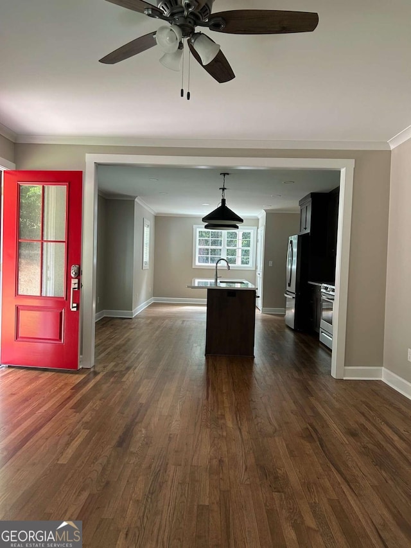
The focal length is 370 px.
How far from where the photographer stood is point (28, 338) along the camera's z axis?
13.1 feet

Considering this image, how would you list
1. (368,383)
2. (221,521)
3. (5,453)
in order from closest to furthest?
1. (221,521)
2. (5,453)
3. (368,383)

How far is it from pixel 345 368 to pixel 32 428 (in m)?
3.07

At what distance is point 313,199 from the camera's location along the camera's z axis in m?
6.36

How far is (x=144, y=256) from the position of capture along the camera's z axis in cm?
899

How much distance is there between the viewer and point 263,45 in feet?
7.20

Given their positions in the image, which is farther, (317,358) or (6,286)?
(317,358)

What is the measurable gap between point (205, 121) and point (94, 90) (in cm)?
103

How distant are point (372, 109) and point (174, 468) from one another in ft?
10.0

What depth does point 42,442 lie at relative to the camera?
8.05ft

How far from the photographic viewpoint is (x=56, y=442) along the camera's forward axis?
8.04 ft

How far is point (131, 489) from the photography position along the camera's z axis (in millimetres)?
1982

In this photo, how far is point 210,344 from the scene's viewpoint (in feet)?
16.2

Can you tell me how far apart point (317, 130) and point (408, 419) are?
8.85ft

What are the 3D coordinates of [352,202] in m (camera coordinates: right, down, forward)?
(1.57, -0.77, 3.99)

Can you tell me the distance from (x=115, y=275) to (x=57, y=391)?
4392 mm

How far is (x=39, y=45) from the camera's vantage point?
2.29 m

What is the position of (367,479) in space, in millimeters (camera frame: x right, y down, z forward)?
(937, 1187, 2164)

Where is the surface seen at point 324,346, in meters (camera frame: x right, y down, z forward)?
(1.78, 1.09, 5.61)

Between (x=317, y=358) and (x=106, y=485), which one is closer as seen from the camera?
(x=106, y=485)

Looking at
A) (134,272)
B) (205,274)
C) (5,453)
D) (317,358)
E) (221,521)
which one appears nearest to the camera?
(221,521)

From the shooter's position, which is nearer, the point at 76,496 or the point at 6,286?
the point at 76,496

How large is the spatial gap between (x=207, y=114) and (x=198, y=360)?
9.22 feet
